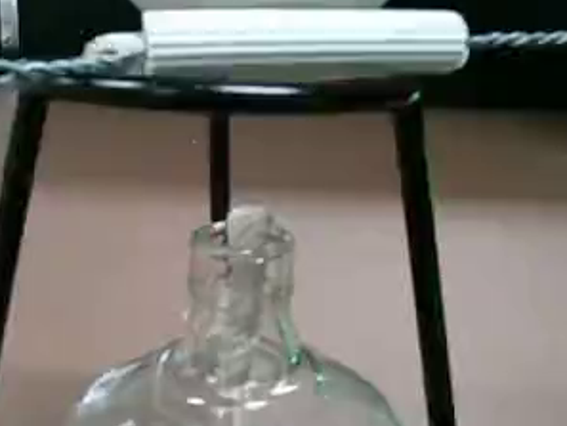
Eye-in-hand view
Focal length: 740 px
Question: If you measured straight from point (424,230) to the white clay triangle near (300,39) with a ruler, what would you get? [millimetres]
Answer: 45 millimetres.

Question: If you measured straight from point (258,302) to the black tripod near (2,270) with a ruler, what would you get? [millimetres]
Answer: 51 millimetres.

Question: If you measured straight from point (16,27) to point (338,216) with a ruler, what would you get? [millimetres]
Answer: 977 millimetres.

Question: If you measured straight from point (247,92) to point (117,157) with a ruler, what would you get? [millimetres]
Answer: 632 millimetres.

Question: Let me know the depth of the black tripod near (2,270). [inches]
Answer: 5.4 inches.

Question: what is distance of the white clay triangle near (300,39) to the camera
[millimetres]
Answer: 122 millimetres.

